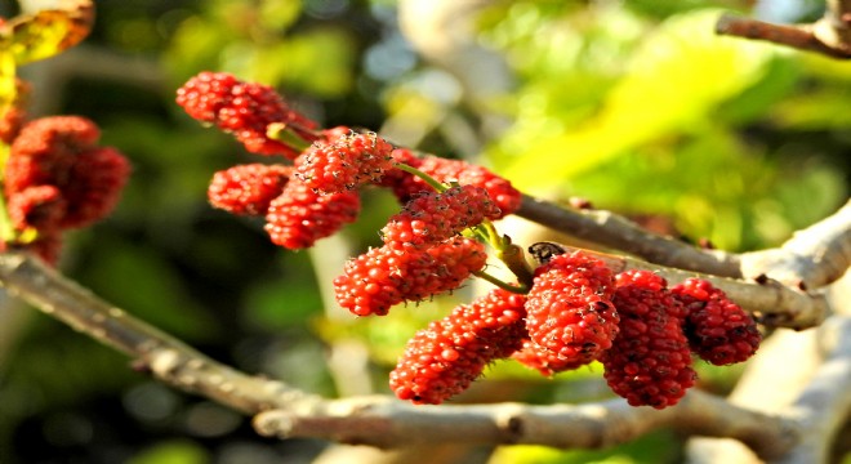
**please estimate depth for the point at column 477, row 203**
26.9 cm from the camera.

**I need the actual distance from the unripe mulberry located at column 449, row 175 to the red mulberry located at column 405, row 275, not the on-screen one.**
Estimated: 3.8 cm.

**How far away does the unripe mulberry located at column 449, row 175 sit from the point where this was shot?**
It's 30.0 cm away.

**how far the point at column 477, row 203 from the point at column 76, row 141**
They're about 13.3 cm apart.

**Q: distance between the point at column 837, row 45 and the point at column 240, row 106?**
It's about 10.5 cm.

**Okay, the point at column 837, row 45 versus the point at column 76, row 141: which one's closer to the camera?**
The point at column 837, row 45.

